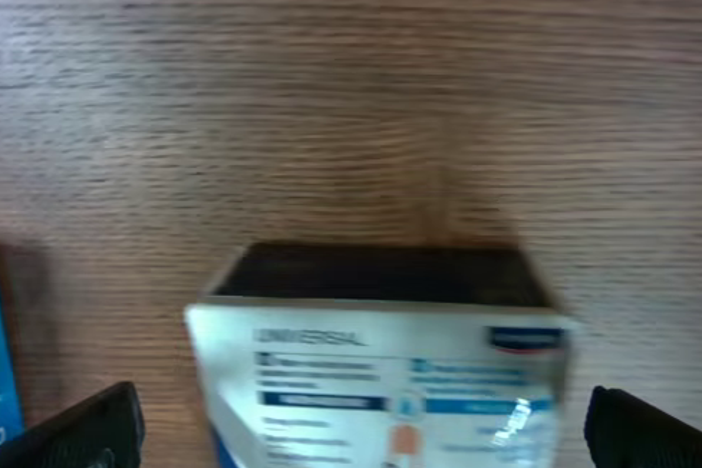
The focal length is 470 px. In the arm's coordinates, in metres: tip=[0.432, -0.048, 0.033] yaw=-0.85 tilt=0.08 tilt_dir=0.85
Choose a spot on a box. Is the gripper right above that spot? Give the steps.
Box: pixel (382, 352)
Spot straight below the gripper: (375, 394)
Gap right in the image ≈ 0.002 m
Gap up in the image ≈ 0.010 m
Image right, in the arm's axes = (cos(yaw), sin(yaw)) = (cos(-0.85), sin(-0.85)) = (0.660, -0.751)
Image up, in the arm's axes = (-sin(yaw), cos(yaw)) = (0.751, 0.660)
Move = gap right × image right + gap up × image up = 0.002 × (0.660, -0.751) + 0.010 × (0.751, 0.660) = (0.009, 0.005) m
Target = tip + move = (0.432, -0.048) + (0.009, 0.005) = (0.441, -0.043) m
Distance to move = √(0.009² + 0.005²) = 0.010 m
Lined up (within 0.02 m)? 0.010 < 0.02, so yes
